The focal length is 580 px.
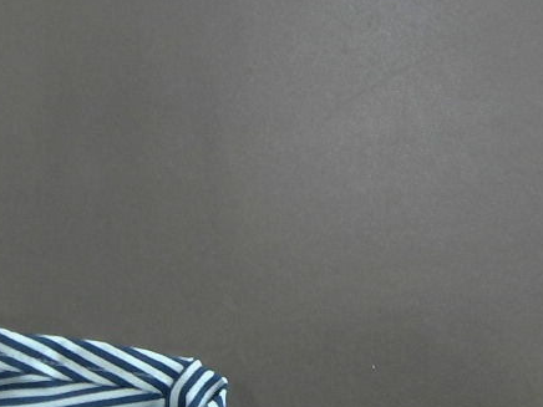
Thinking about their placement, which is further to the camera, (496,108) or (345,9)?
(345,9)

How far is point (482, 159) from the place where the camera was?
25.6 centimetres

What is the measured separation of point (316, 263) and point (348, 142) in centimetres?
5.8

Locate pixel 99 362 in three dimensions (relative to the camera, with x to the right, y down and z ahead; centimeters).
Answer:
(-6.9, 6.4, 23.9)

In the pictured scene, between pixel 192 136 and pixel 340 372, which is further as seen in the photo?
pixel 192 136

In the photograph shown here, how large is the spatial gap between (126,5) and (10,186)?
0.11 m

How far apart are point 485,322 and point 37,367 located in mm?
182

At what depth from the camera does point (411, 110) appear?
266 millimetres

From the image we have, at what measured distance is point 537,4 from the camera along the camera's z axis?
0.28 metres

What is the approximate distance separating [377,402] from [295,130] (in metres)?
0.12

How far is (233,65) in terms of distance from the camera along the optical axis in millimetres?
282

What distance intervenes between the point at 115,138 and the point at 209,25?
0.07 metres

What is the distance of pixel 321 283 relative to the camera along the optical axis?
246 millimetres

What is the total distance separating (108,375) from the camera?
0.772 ft

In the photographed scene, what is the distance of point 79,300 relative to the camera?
25.3 centimetres

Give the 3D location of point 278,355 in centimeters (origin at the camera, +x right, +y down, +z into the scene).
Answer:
(0.3, 6.2, 23.9)

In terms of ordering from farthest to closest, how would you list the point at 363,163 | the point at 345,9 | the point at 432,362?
the point at 345,9 → the point at 363,163 → the point at 432,362

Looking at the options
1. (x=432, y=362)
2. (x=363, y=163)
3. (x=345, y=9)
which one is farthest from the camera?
(x=345, y=9)

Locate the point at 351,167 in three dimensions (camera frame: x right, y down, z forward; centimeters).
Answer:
(3.7, -1.7, 26.1)

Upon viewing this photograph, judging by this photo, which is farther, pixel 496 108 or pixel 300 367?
pixel 496 108

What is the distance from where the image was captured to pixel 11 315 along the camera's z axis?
0.25 m

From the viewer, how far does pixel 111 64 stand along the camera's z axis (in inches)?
11.33

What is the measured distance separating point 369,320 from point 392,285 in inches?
0.70
